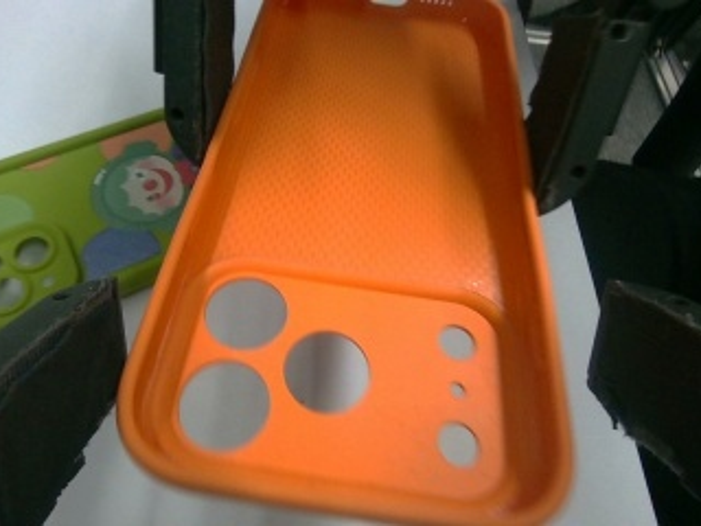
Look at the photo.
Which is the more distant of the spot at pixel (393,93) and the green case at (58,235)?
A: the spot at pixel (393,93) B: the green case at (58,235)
B
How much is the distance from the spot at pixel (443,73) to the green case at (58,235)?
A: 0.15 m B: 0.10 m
A
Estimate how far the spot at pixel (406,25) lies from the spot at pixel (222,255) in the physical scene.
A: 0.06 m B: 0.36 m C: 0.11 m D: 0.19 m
C
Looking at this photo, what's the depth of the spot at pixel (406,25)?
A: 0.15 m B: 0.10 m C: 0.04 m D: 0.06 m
A
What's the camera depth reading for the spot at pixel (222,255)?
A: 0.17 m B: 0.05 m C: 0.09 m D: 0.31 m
C
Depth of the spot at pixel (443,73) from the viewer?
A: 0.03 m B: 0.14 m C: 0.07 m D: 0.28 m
B
